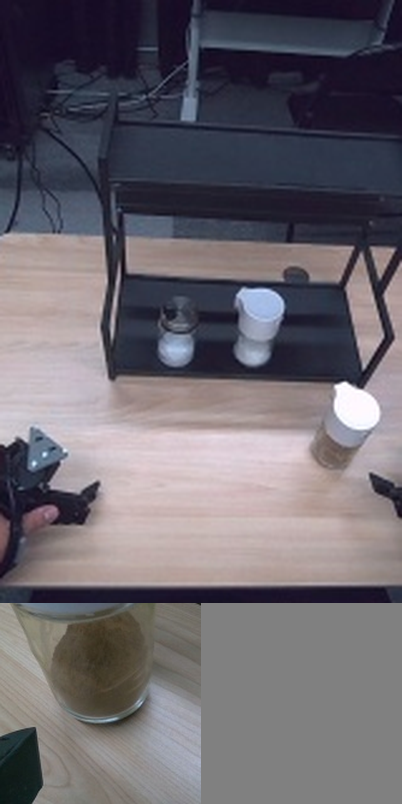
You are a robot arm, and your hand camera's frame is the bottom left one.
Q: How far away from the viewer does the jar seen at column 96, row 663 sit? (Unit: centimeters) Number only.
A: 9.1
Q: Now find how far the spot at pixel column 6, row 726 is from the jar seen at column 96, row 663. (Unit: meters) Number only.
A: 0.065
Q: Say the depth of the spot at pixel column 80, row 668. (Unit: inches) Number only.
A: 3.7
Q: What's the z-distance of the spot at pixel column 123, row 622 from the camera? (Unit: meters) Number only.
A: 0.083
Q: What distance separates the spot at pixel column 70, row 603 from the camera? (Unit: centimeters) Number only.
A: 7.4
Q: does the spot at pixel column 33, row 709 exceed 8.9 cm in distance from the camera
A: Yep.
